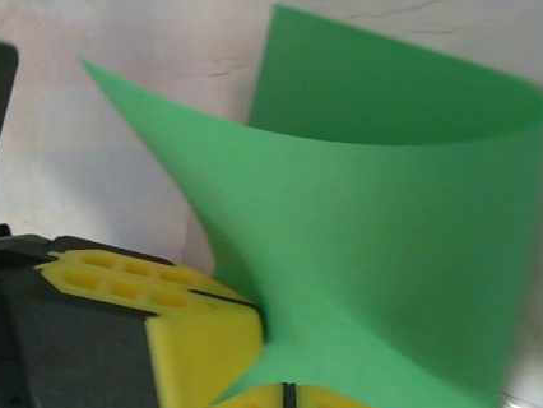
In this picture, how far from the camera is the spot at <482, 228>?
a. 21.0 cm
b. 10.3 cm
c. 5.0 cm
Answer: b
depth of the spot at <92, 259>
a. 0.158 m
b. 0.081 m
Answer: a
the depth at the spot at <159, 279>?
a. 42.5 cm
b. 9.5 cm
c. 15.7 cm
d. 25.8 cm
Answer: c
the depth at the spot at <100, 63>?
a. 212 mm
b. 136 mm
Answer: a
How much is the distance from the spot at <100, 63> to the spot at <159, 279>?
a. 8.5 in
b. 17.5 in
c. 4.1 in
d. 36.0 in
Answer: c
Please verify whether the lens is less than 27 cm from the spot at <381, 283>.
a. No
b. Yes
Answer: b
